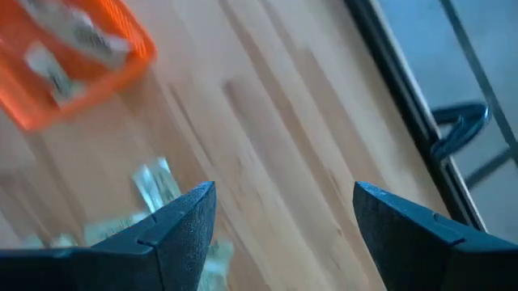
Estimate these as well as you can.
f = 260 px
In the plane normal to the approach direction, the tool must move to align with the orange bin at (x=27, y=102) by 7.7 in left and 0.7 in up.
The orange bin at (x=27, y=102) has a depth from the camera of 8.0 in.
